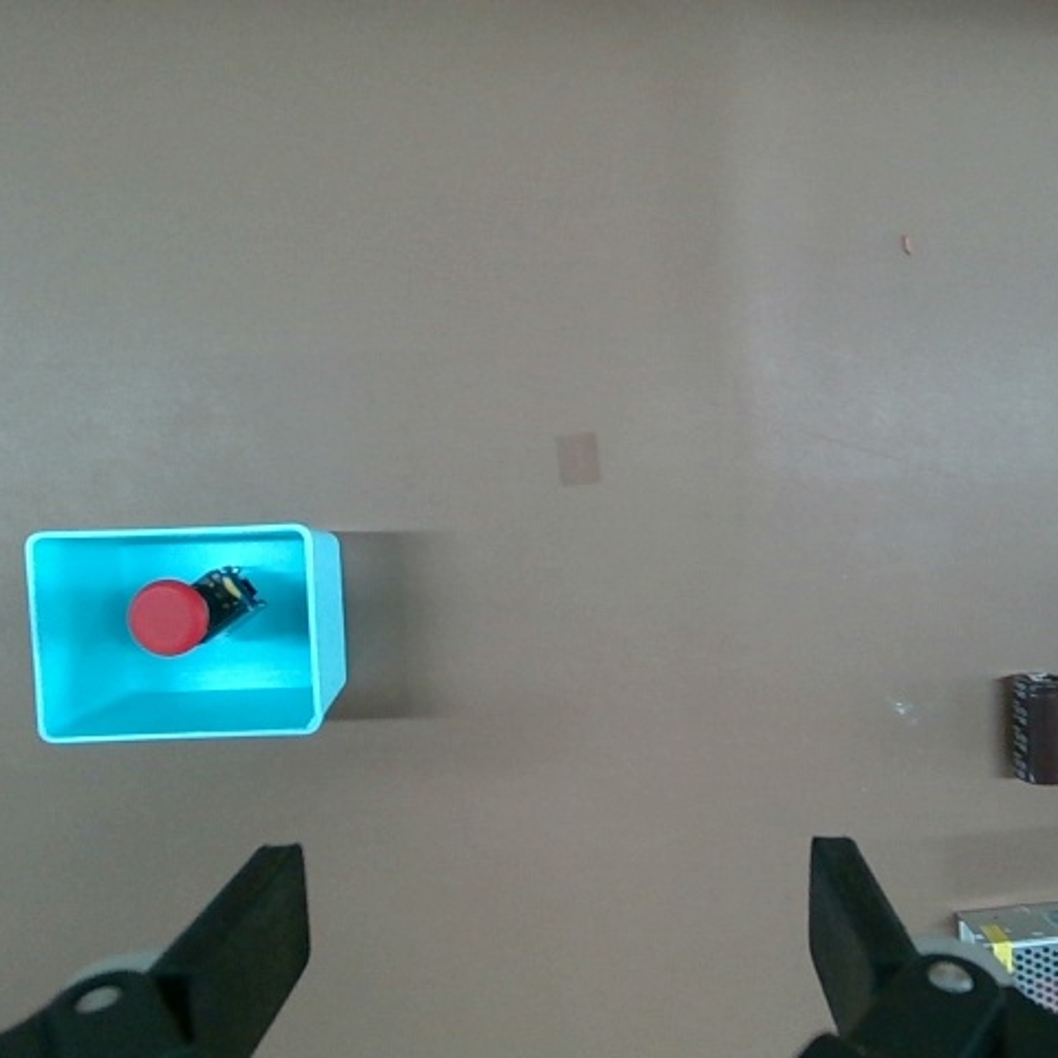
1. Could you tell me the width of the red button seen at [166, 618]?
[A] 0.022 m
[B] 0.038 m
[B] 0.038 m
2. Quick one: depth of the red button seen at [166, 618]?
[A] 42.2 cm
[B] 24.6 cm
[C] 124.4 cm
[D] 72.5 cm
[A] 42.2 cm
